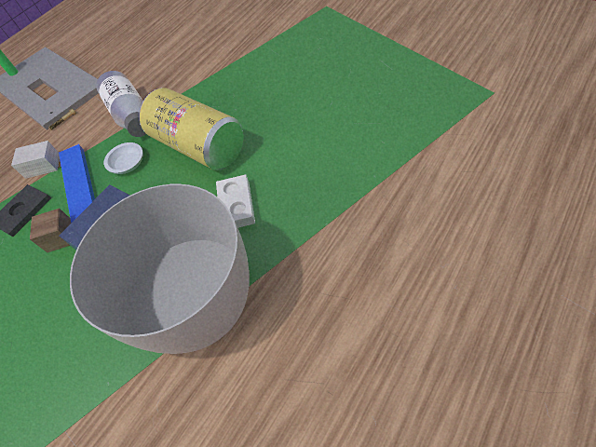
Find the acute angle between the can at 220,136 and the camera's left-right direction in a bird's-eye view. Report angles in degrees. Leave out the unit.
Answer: 36
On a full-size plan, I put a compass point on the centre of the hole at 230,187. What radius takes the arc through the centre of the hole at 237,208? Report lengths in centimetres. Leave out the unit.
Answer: 3
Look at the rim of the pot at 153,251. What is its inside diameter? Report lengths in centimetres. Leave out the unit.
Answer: 14
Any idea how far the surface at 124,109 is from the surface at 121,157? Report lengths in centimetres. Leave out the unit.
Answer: 6
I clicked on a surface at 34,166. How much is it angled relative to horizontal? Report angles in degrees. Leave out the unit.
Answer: 90
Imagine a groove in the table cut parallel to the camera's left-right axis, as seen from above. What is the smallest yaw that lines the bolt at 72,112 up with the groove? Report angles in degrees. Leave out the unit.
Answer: 52
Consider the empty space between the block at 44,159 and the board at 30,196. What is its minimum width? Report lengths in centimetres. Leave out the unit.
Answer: 2
